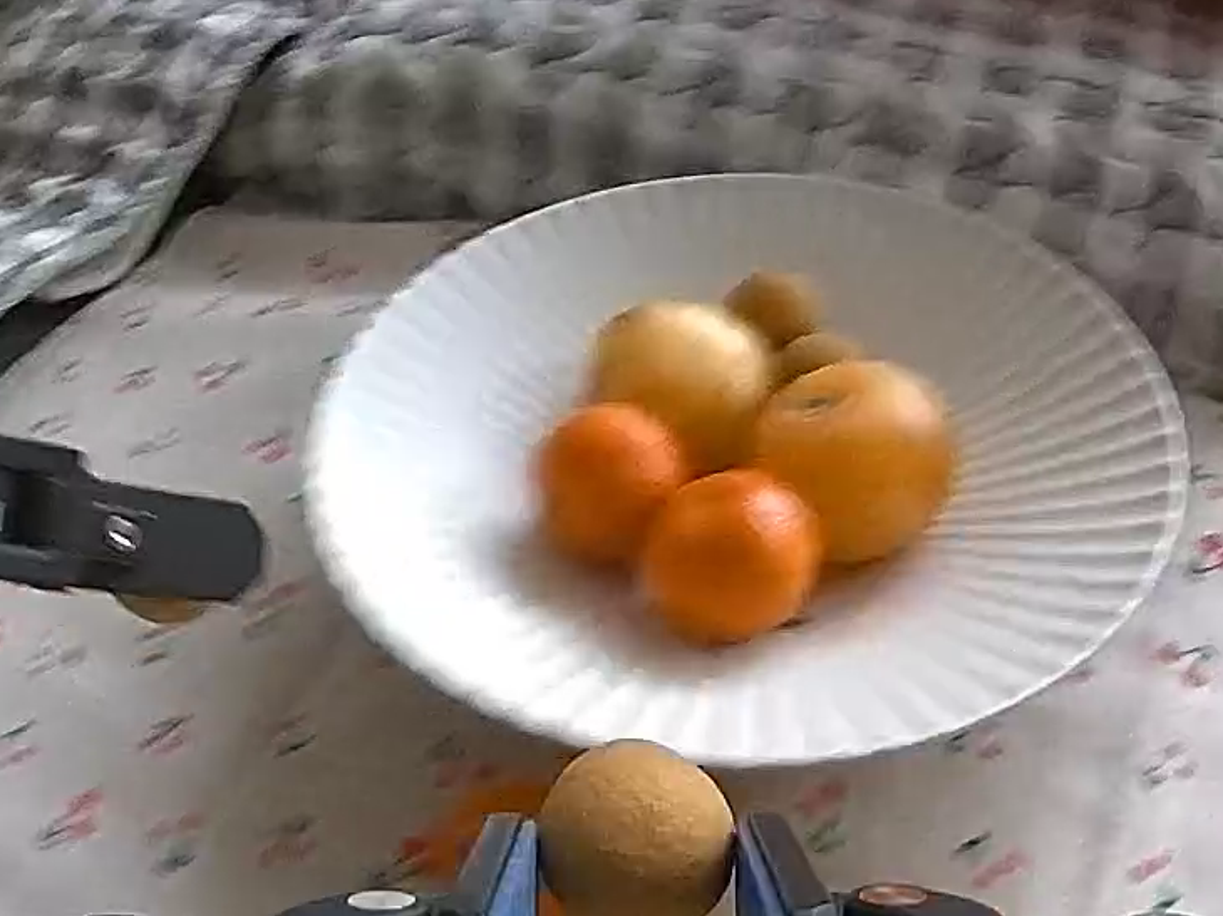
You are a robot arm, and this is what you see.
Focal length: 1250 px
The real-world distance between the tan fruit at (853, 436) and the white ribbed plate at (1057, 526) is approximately 5.3 centimetres.
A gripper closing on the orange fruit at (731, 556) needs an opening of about 4.0 centimetres.
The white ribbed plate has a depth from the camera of 28.0 centimetres.
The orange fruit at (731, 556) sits 26.5 centimetres from the camera.
